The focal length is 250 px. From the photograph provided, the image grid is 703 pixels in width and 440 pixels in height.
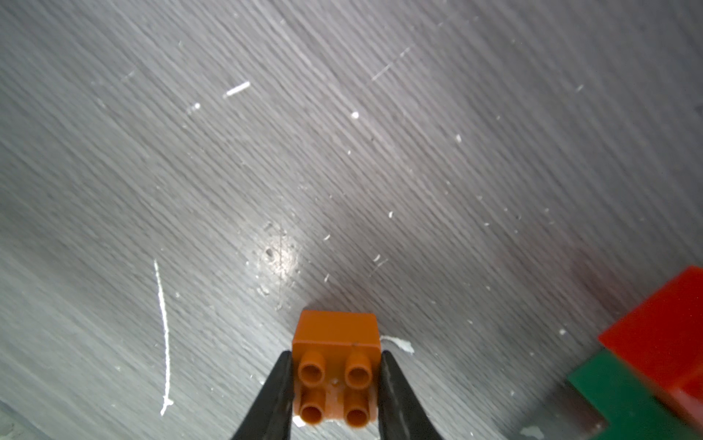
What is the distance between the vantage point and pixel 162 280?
0.108 m

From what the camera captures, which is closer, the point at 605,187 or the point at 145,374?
the point at 605,187

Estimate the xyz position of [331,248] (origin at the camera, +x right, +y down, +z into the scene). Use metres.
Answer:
(-0.003, 0.010, 0.099)

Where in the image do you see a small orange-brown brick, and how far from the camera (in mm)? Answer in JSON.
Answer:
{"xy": [337, 334], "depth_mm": 88}

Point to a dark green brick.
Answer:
[608,393]

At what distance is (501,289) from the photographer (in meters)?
0.097

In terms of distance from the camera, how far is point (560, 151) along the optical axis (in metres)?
0.084

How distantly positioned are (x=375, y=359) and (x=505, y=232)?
0.212 feet

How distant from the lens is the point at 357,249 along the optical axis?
3.86 inches

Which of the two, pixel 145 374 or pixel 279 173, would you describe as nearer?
pixel 279 173

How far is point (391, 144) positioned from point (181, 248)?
0.307ft

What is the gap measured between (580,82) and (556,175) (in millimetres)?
28

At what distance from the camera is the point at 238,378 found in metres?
0.117

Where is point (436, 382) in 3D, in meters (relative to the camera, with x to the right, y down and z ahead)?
(0.044, 0.066, 0.109)

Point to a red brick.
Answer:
(661, 334)

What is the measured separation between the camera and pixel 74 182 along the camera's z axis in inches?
3.97

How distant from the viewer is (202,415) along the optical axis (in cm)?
12.4

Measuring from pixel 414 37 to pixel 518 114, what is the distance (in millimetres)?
42

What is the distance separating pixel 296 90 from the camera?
0.086 meters
